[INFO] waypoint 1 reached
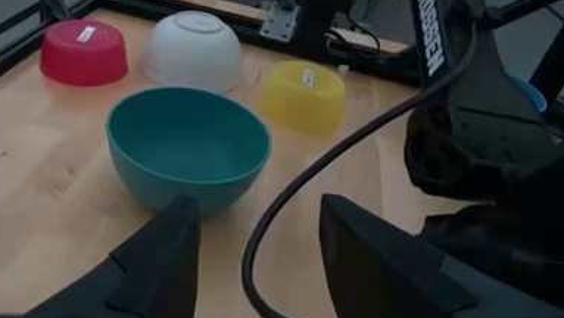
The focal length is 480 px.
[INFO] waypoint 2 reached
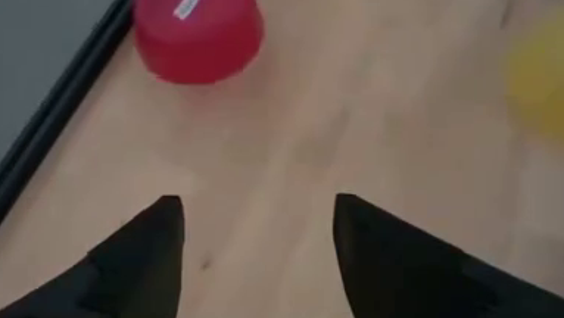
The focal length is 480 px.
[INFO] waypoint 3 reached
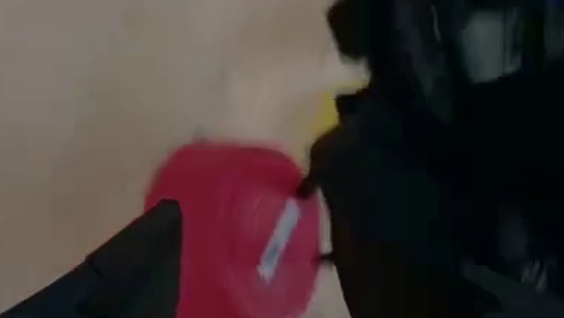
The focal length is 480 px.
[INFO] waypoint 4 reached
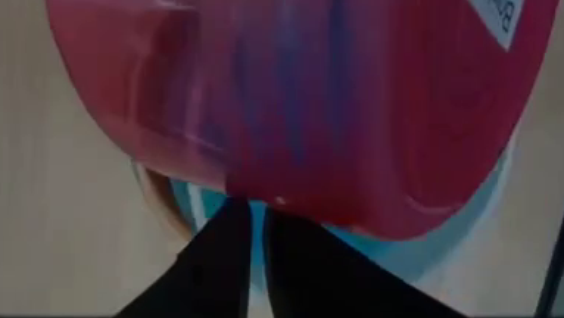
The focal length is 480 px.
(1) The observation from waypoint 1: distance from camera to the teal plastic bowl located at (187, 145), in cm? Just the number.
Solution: 49.1
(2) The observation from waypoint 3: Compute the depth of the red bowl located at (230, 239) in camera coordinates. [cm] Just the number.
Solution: 23.8
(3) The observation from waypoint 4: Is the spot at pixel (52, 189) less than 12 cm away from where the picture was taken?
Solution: No
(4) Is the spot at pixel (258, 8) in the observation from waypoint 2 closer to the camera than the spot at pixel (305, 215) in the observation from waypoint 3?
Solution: No
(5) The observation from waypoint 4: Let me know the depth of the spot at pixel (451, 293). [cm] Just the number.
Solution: 39.2
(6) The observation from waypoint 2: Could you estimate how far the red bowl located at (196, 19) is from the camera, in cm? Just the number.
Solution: 37.8
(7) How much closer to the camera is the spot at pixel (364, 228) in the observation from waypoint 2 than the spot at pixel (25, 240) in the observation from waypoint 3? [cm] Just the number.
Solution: 9.3
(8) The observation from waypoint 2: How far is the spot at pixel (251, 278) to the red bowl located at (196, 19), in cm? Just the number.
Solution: 20.6
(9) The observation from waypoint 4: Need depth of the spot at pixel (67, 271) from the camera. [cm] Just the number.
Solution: 26.0
